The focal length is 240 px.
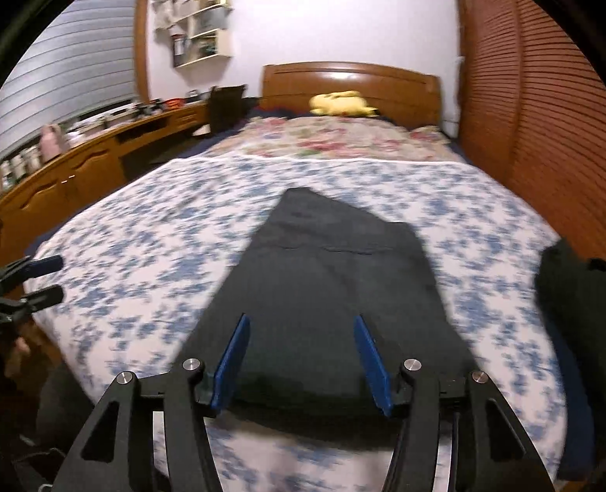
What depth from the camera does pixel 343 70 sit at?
143.8 cm

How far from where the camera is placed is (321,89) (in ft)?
5.023

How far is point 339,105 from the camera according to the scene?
4.636 feet

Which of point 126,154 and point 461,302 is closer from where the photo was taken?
point 461,302

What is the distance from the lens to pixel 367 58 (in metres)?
1.364

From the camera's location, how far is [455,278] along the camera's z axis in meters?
0.288

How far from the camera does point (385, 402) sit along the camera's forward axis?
0.215 ft

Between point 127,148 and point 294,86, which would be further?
point 294,86

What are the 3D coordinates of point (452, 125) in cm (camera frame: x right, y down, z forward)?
(116.7, -94.4, 144.4)

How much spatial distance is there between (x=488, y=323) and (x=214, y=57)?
7.691 ft

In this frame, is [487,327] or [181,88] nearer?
[487,327]

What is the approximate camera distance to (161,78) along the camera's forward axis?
1.383 m

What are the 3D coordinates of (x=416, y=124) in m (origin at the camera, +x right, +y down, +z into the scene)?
(0.831, -0.893, 1.472)

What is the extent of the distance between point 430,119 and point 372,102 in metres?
0.456

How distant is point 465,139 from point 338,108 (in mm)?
878

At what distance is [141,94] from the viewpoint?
126.6 cm

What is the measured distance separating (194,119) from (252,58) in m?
0.717

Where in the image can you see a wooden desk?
[90, 160]
